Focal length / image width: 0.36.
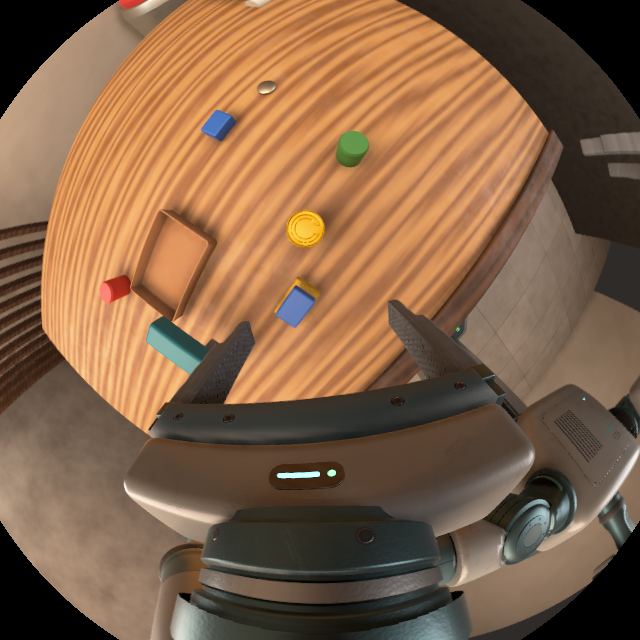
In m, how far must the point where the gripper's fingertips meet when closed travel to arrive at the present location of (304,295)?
0.228

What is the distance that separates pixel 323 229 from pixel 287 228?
5.8cm

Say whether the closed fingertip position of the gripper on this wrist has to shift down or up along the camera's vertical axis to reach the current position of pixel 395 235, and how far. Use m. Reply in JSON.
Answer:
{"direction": "up", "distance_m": 0.183}

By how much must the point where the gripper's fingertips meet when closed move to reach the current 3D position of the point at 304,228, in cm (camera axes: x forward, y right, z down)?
(13.6, -2.4, -14.9)

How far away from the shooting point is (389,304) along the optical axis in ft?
0.643

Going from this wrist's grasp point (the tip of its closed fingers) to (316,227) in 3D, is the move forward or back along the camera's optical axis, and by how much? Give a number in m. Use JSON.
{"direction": "forward", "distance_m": 0.134}

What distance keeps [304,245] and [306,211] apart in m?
0.056

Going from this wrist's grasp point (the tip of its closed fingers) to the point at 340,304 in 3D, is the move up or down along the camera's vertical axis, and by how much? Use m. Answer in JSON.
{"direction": "up", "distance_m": 0.037}

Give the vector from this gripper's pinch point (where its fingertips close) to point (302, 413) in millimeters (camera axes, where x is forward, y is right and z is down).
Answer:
(-138, -5, 28)

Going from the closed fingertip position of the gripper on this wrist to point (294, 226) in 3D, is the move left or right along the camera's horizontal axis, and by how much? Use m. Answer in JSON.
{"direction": "left", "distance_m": 0.040}

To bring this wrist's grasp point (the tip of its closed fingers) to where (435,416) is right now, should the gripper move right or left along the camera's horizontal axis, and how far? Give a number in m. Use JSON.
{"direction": "right", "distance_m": 0.035}

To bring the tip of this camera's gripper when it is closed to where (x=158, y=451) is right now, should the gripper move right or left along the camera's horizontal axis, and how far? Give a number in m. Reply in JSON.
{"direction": "left", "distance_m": 0.054}

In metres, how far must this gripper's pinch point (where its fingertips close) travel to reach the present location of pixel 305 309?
0.233

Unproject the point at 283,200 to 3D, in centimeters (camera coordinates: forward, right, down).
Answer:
(41.9, -7.5, -24.5)

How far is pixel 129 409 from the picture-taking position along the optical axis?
0.653 m

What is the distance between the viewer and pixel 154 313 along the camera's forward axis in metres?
0.505

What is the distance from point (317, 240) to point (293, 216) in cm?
5.6

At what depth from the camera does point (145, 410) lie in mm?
646

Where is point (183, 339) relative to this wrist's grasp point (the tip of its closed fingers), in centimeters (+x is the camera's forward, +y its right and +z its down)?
(16.1, -25.3, 3.4)

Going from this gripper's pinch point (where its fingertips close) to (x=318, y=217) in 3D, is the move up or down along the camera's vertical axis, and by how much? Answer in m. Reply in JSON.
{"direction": "up", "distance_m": 0.166}
